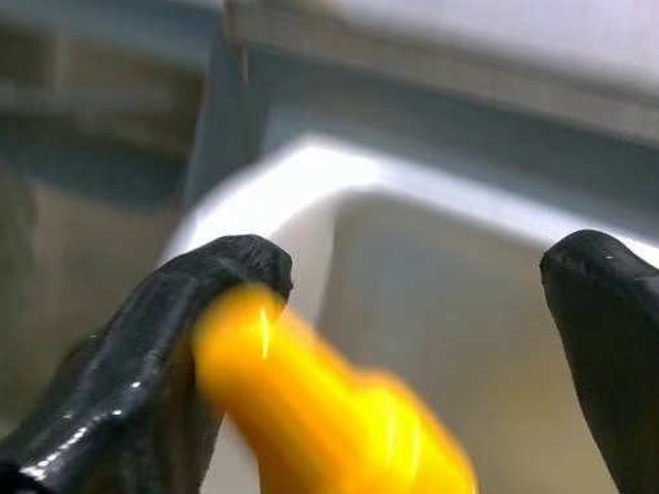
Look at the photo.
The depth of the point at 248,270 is 84 millimetres.
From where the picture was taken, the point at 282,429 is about 66 millimetres away.
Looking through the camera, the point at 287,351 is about 70 millimetres away.
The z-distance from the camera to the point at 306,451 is 66 millimetres.
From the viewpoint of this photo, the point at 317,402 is 67 millimetres away.
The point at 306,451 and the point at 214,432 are 19 millimetres apart.
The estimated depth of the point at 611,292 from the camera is 74 millimetres.
